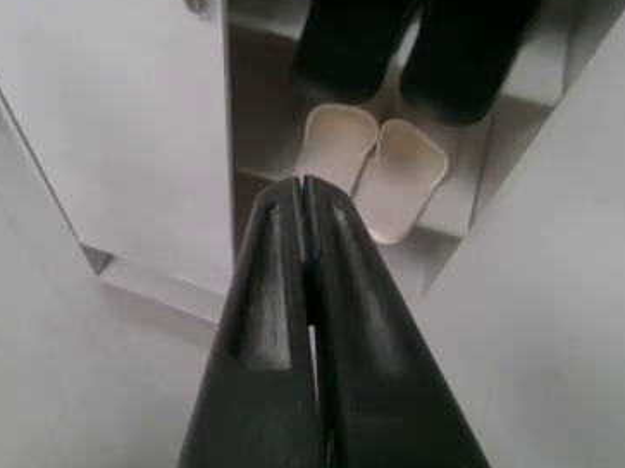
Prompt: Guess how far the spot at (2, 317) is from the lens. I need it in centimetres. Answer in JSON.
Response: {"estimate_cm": 97.7}

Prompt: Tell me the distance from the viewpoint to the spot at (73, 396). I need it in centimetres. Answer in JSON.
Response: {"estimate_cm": 93.3}

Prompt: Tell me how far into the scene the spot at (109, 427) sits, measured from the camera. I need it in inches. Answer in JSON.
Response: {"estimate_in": 36.2}

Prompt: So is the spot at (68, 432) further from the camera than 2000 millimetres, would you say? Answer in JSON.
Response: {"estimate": false}

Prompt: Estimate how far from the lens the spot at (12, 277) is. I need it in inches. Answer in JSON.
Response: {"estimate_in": 40.0}

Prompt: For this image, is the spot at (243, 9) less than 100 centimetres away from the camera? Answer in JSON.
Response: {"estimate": true}

